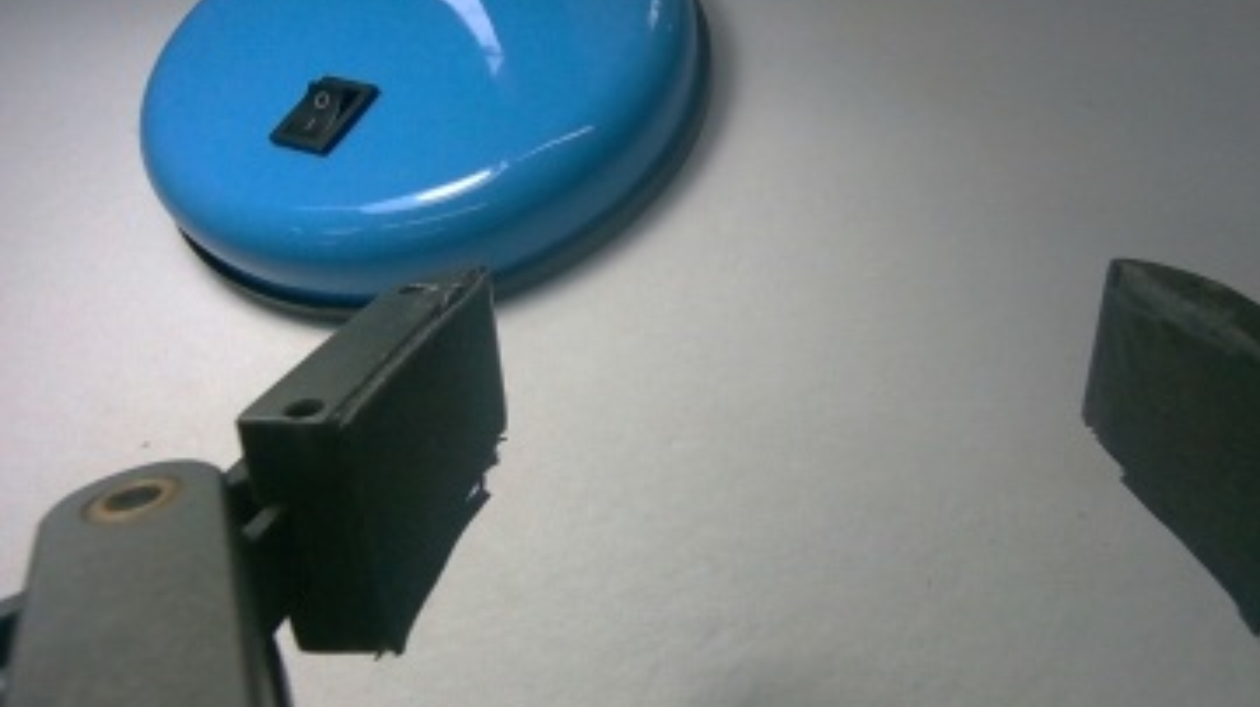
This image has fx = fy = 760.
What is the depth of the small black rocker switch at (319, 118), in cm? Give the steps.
Actual size ≈ 2.0 cm
Opposite edges: (294, 149), (350, 82)
Size in pixels = √((350 - 294)² + (149 - 82)²) = 87 px
Depth = focal length · actual size / size in pixels = 760 · 2.0 / 87 = 17.5 cm
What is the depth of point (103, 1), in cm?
24.6
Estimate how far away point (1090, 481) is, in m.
0.137
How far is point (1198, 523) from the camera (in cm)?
7.8
